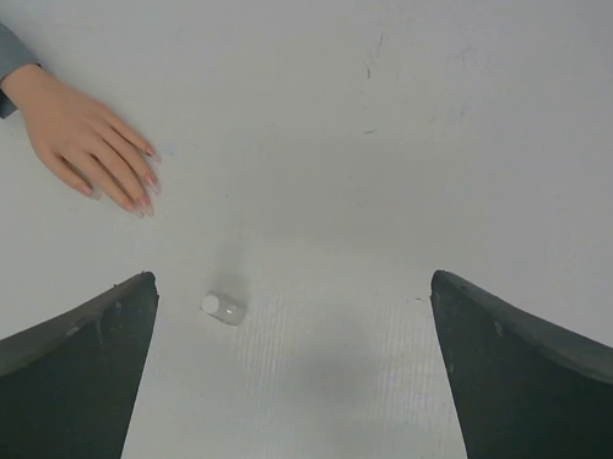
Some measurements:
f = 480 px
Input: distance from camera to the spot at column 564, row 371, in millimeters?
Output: Approximately 79mm
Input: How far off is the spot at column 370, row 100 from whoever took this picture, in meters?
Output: Approximately 0.499m
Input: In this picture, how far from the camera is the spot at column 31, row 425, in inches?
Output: Approximately 3.1in
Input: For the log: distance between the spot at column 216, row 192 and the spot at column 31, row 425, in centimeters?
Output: Approximately 41.4cm
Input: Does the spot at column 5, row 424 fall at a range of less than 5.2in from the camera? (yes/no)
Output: Yes
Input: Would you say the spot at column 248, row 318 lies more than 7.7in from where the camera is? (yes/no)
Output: Yes
